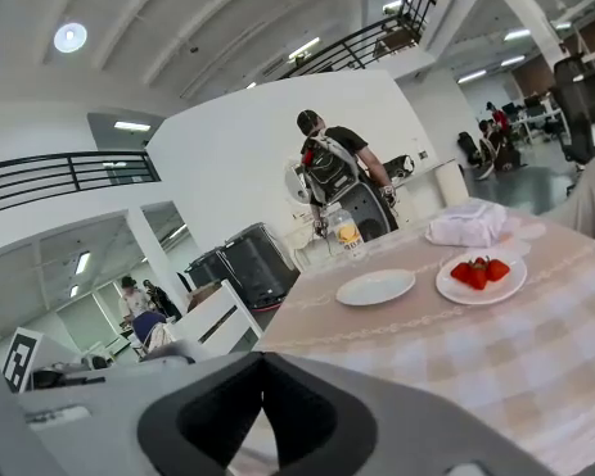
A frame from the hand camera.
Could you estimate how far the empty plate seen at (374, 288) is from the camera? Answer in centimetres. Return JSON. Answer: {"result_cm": 40}
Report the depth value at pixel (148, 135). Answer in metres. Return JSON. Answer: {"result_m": 4.07}
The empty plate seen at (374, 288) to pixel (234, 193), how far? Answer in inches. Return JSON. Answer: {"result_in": 103}
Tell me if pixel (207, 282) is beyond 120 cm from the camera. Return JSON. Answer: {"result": true}
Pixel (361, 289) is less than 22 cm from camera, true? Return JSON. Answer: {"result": false}
